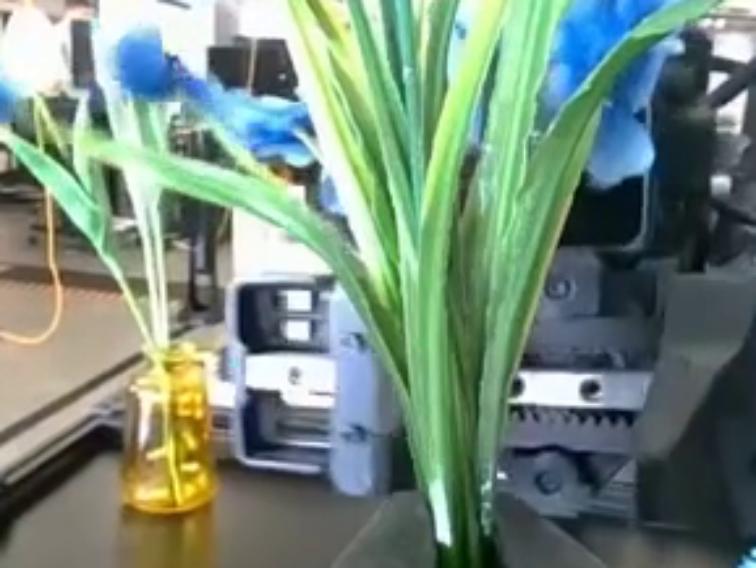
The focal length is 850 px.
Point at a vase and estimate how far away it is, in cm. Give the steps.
Position in the image: (171, 420)
Edge pixels: (159, 353), (171, 514)
Apparent size = √((171 − 159)² + (514 − 353)²) = 161 px
Real size ≈ 11.0 cm
Depth = focal length × real size ÷ apparent size = 850 × 11.0 ÷ 161 = 58.1 cm
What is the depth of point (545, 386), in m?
0.219
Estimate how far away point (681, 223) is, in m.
0.226
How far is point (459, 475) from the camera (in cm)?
9.8
